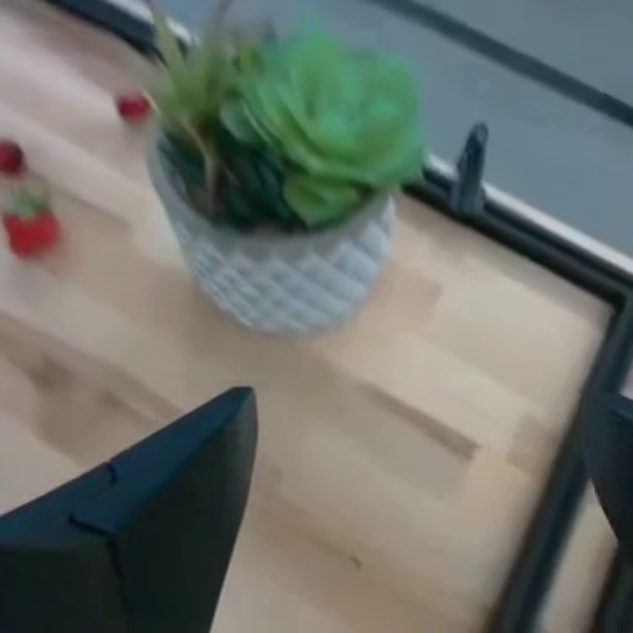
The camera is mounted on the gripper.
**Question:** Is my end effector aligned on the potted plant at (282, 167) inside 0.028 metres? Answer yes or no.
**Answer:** No

